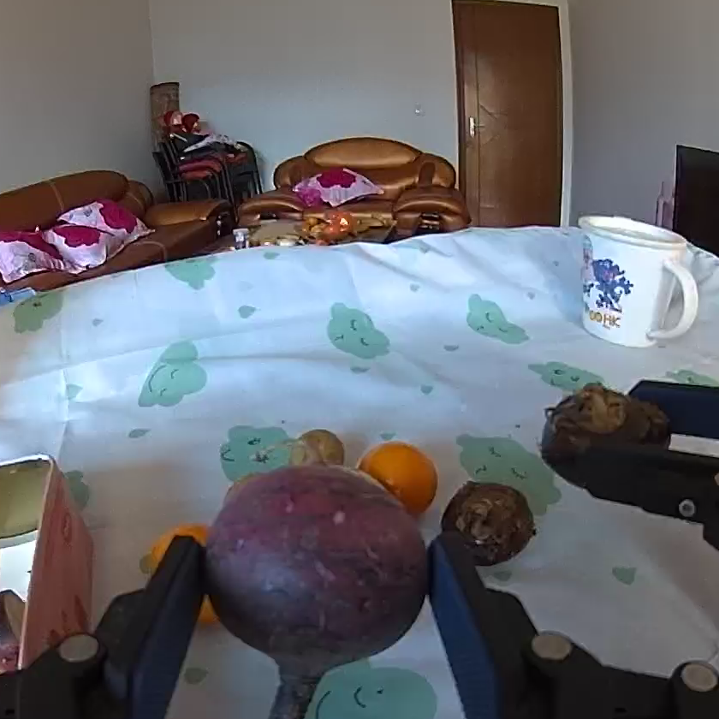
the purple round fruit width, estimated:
44 mm
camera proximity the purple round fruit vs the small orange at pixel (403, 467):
The purple round fruit
